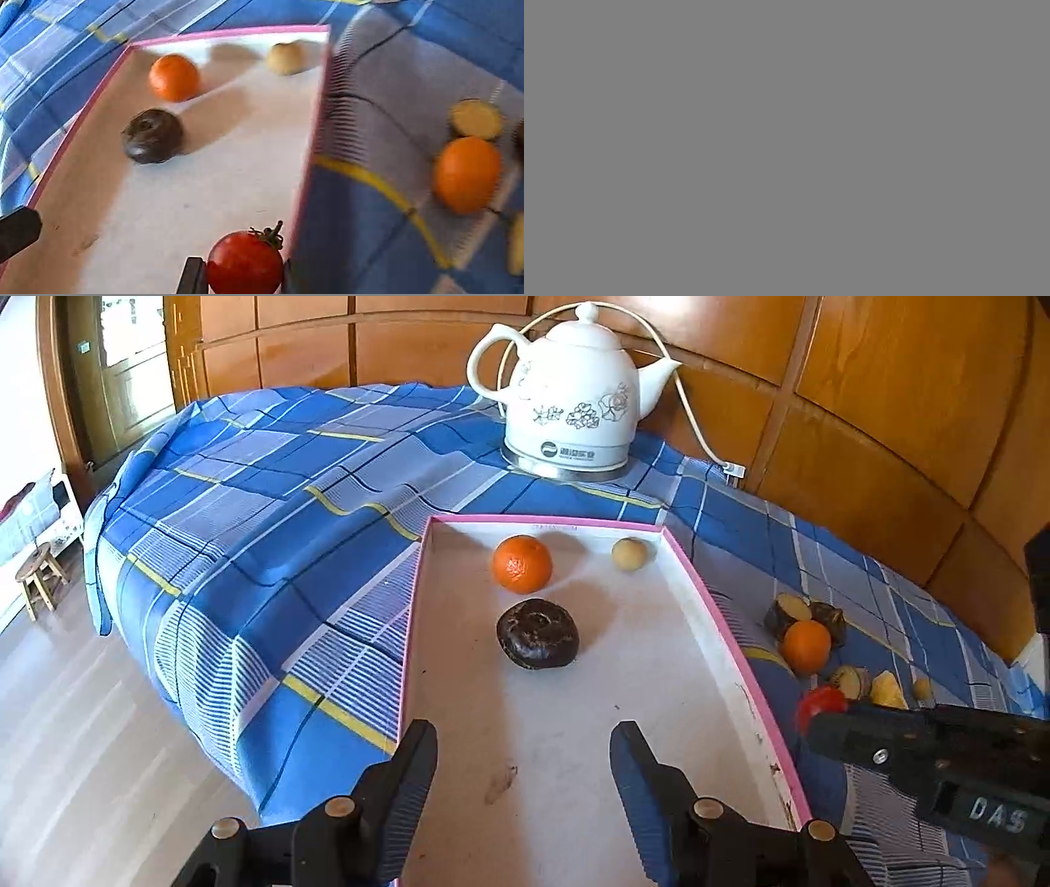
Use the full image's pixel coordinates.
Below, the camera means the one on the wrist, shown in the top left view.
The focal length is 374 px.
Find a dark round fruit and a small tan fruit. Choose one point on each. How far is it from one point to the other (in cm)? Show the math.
Dark round fruit: at (153, 136), depth ≈ 24.6 cm
Small tan fruit: at (285, 58), depth ≈ 26.5 cm
Difference across the image ≈ 10.9 cm
Depth difference = 26.5 − 24.6 = 1.9 cm
Total distance = √(difference across the image² + depth difference²) = √(10.9² + 1.9²) = 11.1 cm
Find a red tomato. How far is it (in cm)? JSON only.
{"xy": [244, 267], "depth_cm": 11.6}
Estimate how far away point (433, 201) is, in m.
0.189
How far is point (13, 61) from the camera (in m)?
0.505
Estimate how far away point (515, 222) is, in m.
0.162
